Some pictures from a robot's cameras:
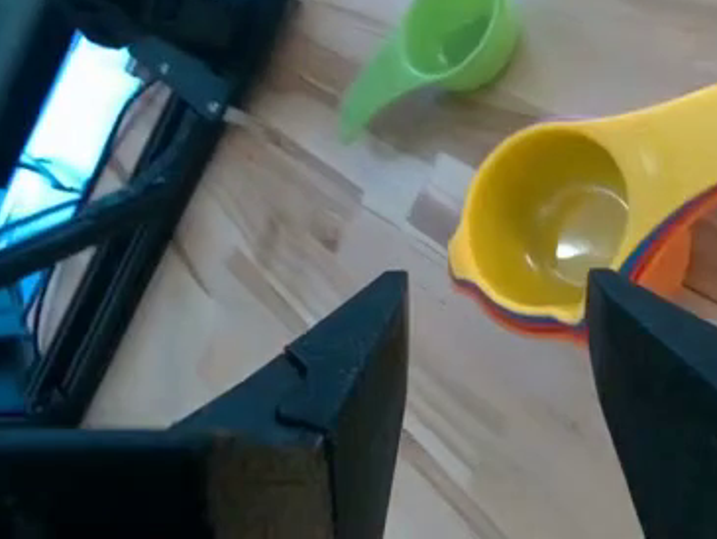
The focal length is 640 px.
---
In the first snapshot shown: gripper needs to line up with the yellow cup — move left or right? right
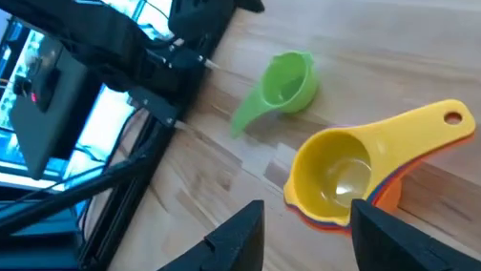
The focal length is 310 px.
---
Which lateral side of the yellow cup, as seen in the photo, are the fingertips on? left
